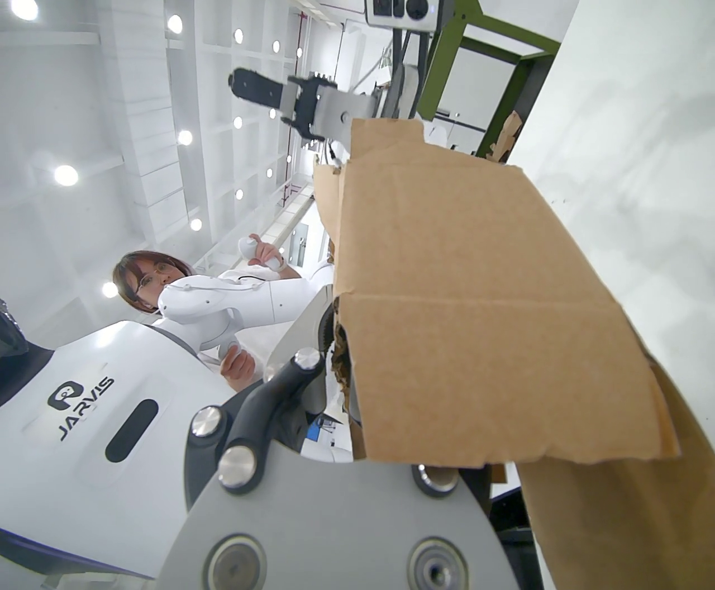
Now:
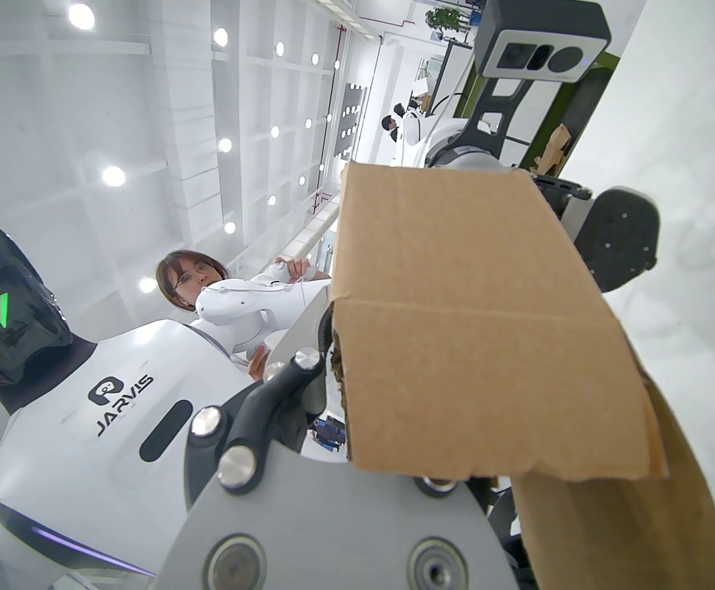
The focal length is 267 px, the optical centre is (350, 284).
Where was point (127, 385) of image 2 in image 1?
[87, 388]
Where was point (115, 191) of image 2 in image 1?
[68, 191]
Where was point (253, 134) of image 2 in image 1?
[215, 125]
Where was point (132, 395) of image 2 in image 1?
[92, 398]
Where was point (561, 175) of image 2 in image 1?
[511, 161]
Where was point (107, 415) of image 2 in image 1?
[69, 420]
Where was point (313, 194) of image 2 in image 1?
[281, 187]
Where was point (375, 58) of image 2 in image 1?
[337, 46]
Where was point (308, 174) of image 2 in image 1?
[276, 165]
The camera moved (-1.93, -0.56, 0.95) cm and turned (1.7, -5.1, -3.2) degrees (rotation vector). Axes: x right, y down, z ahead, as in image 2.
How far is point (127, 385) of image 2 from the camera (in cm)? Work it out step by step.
Same point in image 1: (87, 388)
Lens distortion: too large to triangulate
Depth ≈ 28.2 cm
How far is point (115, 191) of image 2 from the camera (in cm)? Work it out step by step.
Same point in image 1: (68, 191)
Lens distortion: too large to triangulate
Depth ≈ 335.4 cm
